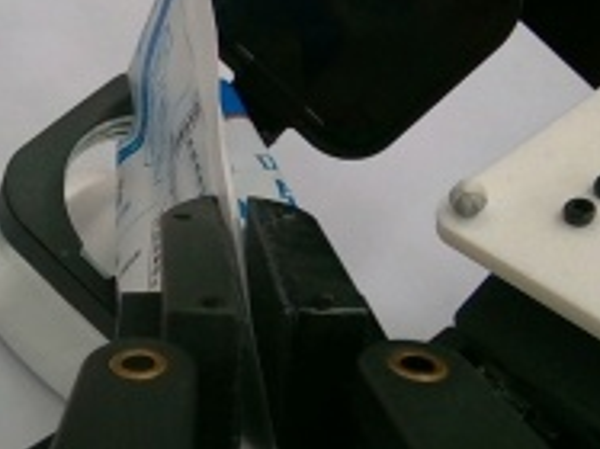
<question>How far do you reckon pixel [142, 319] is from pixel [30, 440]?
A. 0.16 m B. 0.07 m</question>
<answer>A</answer>
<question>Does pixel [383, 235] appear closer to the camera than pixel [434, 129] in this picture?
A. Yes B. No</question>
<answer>A</answer>
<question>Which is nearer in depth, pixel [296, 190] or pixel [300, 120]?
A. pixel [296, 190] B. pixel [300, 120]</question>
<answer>B</answer>
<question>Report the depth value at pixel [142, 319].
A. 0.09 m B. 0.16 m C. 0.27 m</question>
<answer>A</answer>
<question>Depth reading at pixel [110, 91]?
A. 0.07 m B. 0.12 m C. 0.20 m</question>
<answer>C</answer>
